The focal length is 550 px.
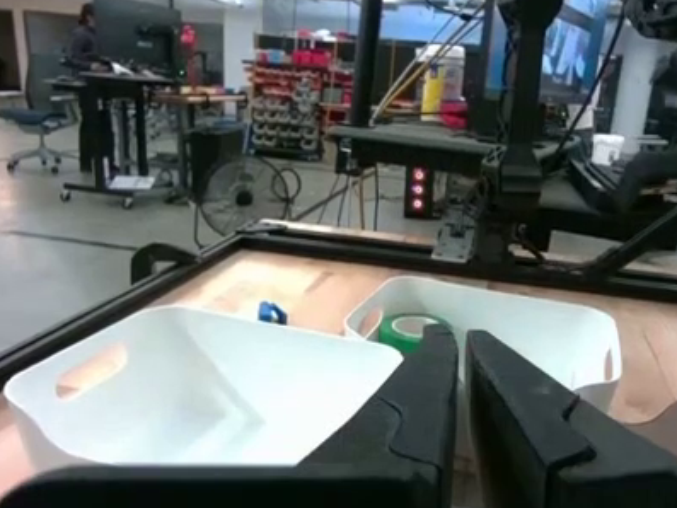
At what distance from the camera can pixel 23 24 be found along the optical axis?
4.793 meters

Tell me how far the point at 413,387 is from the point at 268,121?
4.159 meters

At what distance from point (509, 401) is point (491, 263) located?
2.198ft

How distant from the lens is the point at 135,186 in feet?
12.257

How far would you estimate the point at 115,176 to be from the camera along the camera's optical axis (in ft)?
12.584

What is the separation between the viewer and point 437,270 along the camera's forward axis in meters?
0.721

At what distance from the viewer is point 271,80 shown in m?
4.028

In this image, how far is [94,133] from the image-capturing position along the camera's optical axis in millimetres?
3702

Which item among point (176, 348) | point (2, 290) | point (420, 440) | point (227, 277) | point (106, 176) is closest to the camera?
point (420, 440)

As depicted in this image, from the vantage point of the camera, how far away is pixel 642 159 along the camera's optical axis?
383 millimetres

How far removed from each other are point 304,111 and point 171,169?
1.002 metres

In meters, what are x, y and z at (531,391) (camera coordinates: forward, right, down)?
(0.074, 0.027, 0.019)

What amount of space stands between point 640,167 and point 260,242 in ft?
1.684

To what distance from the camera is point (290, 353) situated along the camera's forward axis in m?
0.395

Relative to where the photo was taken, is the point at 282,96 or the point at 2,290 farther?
the point at 282,96

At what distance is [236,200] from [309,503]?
11.482 ft

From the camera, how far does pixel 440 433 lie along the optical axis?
0.065 m

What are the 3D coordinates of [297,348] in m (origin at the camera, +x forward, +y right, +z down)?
(0.392, -0.027, 0.066)

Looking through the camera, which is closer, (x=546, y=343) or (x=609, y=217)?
(x=546, y=343)

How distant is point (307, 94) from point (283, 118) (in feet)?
0.801

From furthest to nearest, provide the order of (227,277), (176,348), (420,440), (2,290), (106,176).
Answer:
(106,176) → (2,290) → (227,277) → (176,348) → (420,440)

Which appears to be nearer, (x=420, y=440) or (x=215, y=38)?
(x=420, y=440)

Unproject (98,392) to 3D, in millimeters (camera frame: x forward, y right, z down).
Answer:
(376, -153, 90)
